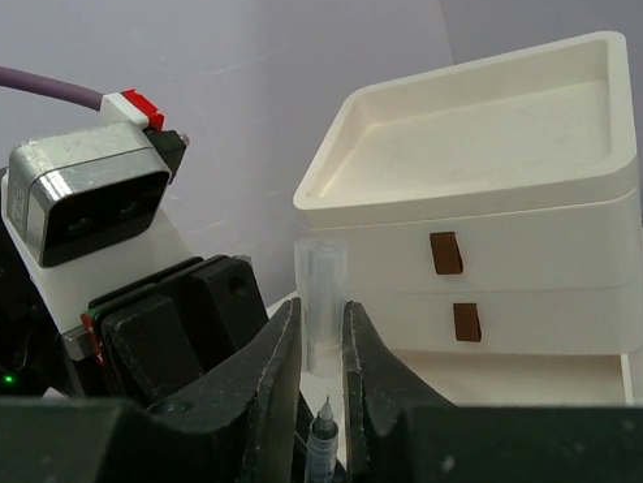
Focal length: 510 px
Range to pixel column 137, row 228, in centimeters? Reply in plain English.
Pixel column 137, row 228 is at a depth of 19 centimeters.
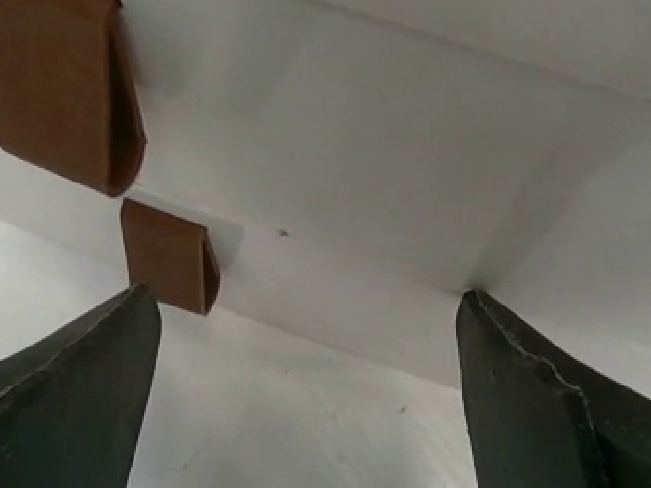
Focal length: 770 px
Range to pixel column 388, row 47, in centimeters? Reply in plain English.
Pixel column 388, row 47 is at a depth of 10 centimeters.
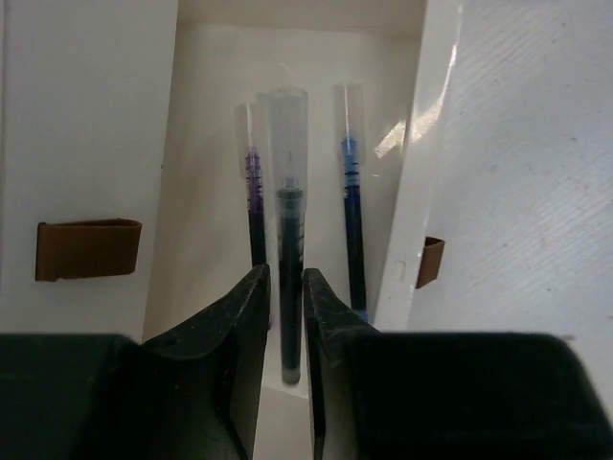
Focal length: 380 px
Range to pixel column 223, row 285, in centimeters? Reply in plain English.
Pixel column 223, row 285 is at a depth of 25 centimeters.
